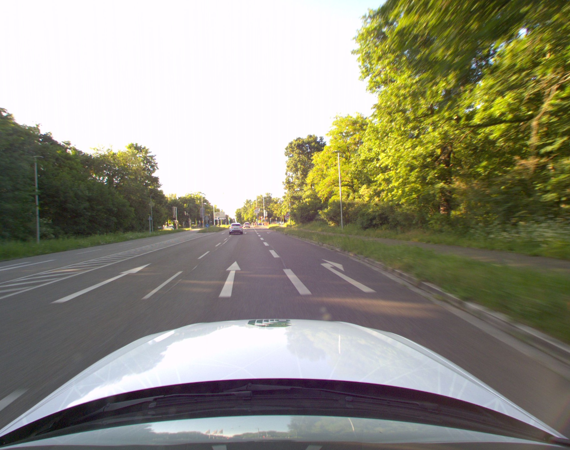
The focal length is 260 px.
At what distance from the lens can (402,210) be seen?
52.4 ft

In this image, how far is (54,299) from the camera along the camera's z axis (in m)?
5.15

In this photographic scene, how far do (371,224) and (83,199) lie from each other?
35303mm

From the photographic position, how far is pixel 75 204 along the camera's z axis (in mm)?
30053

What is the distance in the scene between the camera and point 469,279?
516 centimetres

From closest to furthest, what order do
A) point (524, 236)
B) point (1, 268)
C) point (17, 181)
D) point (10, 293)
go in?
1. point (10, 293)
2. point (524, 236)
3. point (1, 268)
4. point (17, 181)

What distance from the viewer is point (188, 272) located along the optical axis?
8039mm

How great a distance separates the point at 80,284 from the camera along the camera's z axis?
21.4 feet

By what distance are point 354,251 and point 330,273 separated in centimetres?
458

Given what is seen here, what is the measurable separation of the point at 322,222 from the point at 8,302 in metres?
34.7

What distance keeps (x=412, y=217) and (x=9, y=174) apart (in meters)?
31.0

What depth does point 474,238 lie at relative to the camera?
39.3 ft

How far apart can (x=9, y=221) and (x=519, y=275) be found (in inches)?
1209

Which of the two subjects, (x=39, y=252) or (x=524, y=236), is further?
(x=39, y=252)

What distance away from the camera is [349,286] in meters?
6.34

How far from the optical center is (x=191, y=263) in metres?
9.77

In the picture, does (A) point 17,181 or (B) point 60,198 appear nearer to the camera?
(A) point 17,181

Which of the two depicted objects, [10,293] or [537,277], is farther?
[10,293]

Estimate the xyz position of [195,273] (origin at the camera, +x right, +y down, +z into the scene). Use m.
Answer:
(-2.79, 1.49, 7.87)

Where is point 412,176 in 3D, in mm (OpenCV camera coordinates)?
(6722, -2563, 14331)

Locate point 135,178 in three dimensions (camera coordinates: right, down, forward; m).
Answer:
(-28.99, -8.94, 47.87)

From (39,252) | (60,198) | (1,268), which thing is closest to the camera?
(1,268)

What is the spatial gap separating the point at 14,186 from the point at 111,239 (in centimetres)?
941
